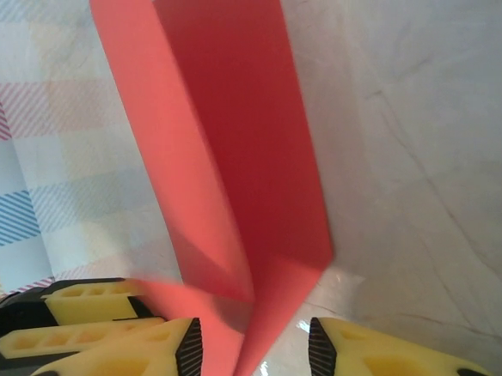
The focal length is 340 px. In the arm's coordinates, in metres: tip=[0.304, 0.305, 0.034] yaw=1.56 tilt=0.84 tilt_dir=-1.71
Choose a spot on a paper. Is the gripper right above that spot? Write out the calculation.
Paper: at (272, 231)
Spot straight below the gripper: (288, 312)
Gap right in the picture ≈ -0.004 m
Gap up in the picture ≈ 0.027 m
Picture right, in the arm's axes = (cos(yaw), sin(yaw)) = (cos(1.56), sin(1.56)) = (0.011, 1.000)
Picture up, in the arm's axes = (-sin(yaw), cos(yaw)) = (-1.000, 0.011)
Move = gap right × picture right + gap up × picture up = -0.004 × (0.011, 1.000) + 0.027 × (-1.000, 0.011) = (-0.027, -0.004) m
Target = tip + move = (0.304, 0.305) + (-0.027, -0.004) = (0.277, 0.301) m
Distance to move = √((-0.027)² + (-0.004)²) = 0.027 m
Lined up (within 0.02 m)? 0.027 ≥ 0.02, so no
